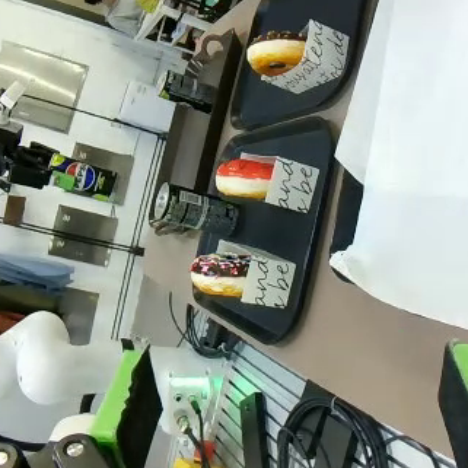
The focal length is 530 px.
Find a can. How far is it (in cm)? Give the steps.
Location: (180, 207)
Edges: (153, 203), (234, 228)
Size in pixels = √((234 − 153)² + (228 − 203)²) = 85 px
Actual size ≈ 12.1 cm
Distance from the camera = focal length × actual size ÷ size in pixels = 530 × 12.1 ÷ 85 = 75.4 cm
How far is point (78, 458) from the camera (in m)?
0.084
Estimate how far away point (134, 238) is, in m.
3.956
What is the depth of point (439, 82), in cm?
41.8
